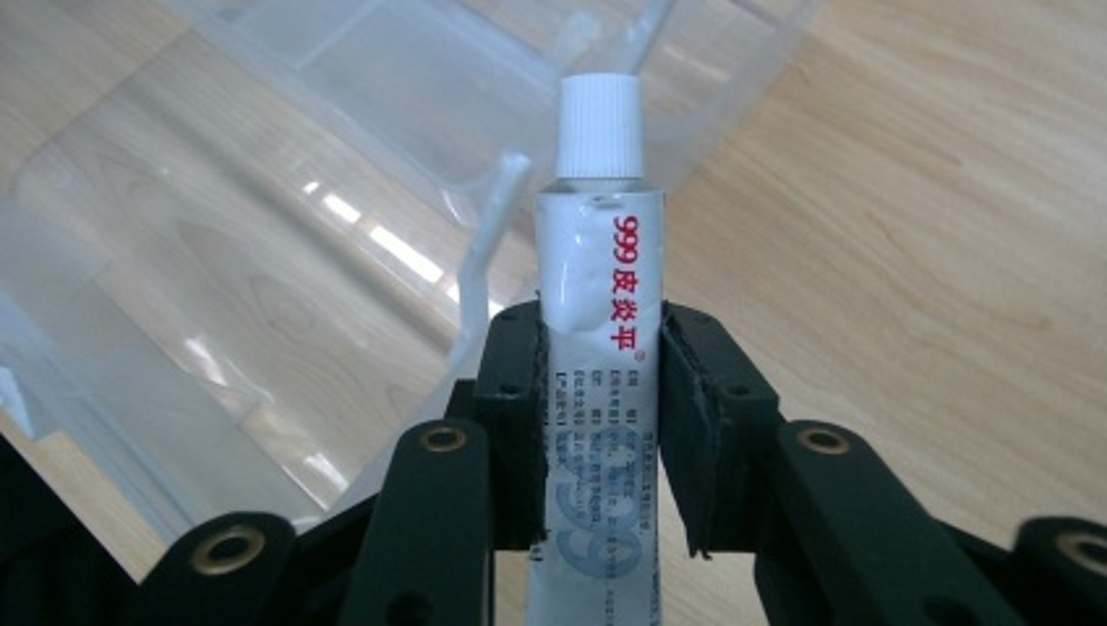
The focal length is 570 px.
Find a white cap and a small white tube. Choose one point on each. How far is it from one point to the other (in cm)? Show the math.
White cap: at (601, 110), depth ≈ 9.2 cm
Small white tube: at (593, 562), depth ≈ 9.4 cm
Offset across the image ≈ 7.4 cm
Depth offset = 9.4 - 9.2 = 0.2 cm
Straight-line distance = √(offset across the image² + depth offset²) = √(7.4² + 0.2²) = 7.4 cm
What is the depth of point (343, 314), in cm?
28.8
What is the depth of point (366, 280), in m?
0.294
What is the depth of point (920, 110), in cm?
31.5
